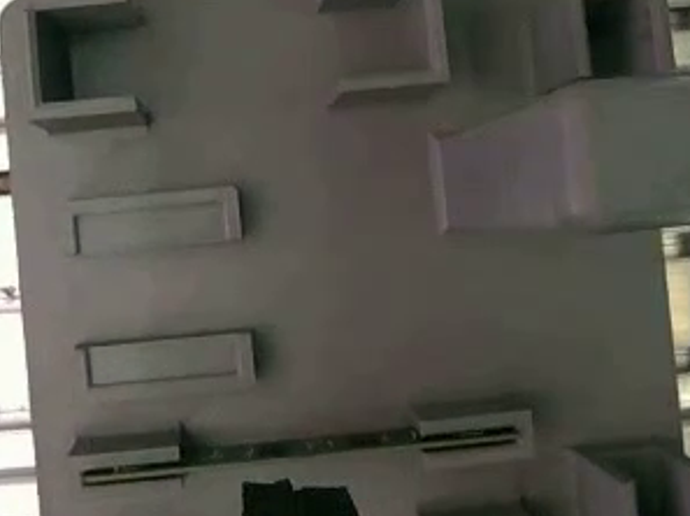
> Let me check the distance from the spot at x=386, y=289 to the plate at x=358, y=208. I need it in millimetres. Reply in plain English.
Estimated: 29 millimetres.
> What's the distance to the plate at x=358, y=208 from the camera position? I need it in millimetres. Reply in plain English.
Estimated at 312 millimetres.
> the depth at the spot at x=189, y=129? I need it in millimetres. Reply in plain English.
303 millimetres, roughly.
